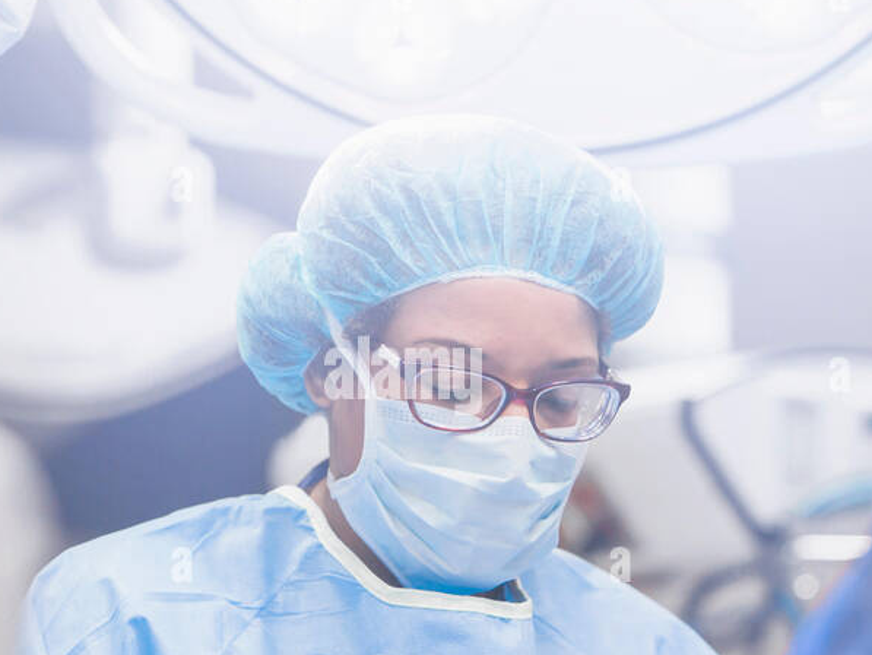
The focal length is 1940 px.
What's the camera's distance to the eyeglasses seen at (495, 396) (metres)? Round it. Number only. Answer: 1.15
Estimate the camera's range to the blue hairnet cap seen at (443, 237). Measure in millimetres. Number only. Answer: 1151
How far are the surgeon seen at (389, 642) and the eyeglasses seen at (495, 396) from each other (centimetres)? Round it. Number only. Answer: 16
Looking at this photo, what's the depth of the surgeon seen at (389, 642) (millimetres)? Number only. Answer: 1158
